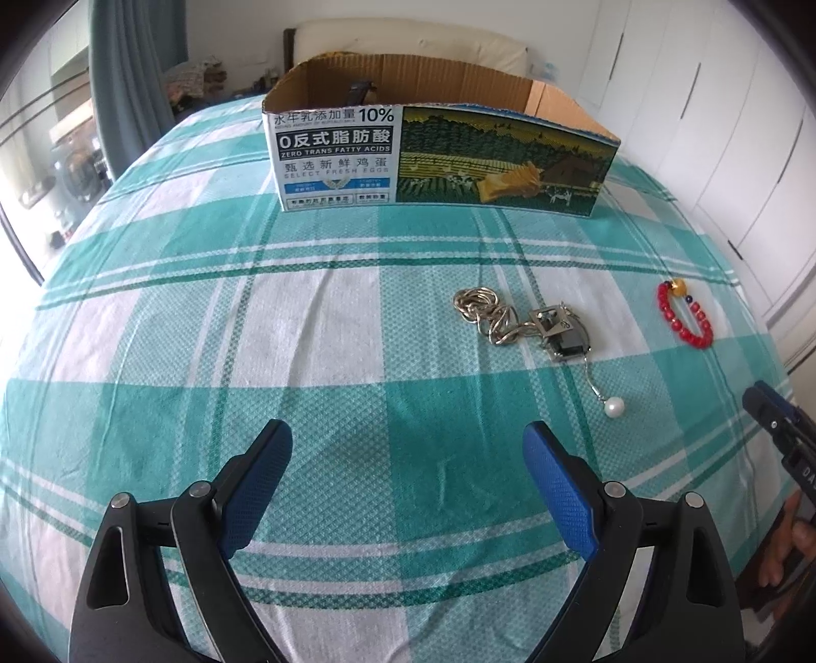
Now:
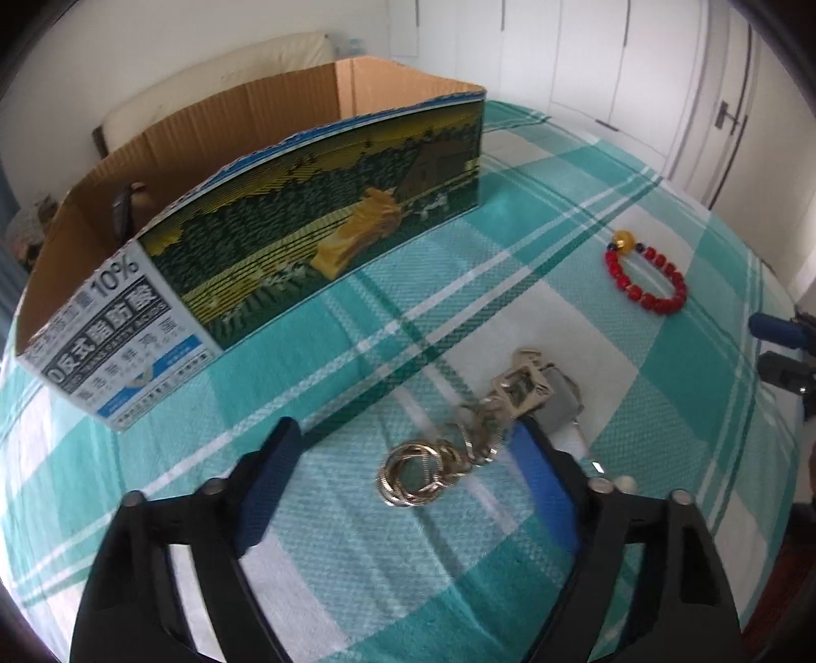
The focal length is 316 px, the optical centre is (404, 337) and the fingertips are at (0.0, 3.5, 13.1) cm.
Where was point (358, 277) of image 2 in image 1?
[497, 211]
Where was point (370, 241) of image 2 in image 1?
[514, 194]
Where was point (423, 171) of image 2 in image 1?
[562, 170]
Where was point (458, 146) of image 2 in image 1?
[589, 167]
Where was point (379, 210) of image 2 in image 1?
[528, 177]
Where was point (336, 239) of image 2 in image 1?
[498, 179]
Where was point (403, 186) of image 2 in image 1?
[548, 172]
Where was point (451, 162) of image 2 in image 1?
[582, 176]
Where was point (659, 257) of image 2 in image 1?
[701, 313]
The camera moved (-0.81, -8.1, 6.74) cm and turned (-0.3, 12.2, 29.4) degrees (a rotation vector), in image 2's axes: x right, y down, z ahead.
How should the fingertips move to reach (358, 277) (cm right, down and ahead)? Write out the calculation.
Same point in image 1: (497, 211)
Lens distortion: too large to triangulate
Estimated depth ≈ 16.7 cm
Right of the camera = (x - centre x) * depth / focal length = (358 - 404) * 16.7 / 316 = -2.4 cm
Down from the camera = (y - centre y) * depth / focal length = (277 - 337) * 16.7 / 316 = -3.2 cm
Offset = (right, down, depth) - fingertips = (-2.4, -3.2, 16.7) - (0.0, 3.5, 13.1) = (-2.4, -6.7, 3.6) cm
Between the fingers? no
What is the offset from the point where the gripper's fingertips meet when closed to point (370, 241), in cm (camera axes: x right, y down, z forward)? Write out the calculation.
Same point in image 1: (514, 194)
Lens distortion: too large to triangulate
Estimated depth ≈ 16.2 cm
Right of the camera ≈ -1.9 cm
Down from the camera ≈ -5.1 cm
Offset = (right, down, depth) - fingertips = (-1.9, -5.1, 16.2) - (0.0, 3.5, 13.1) = (-1.9, -8.6, 3.1) cm
Between the fingers? no
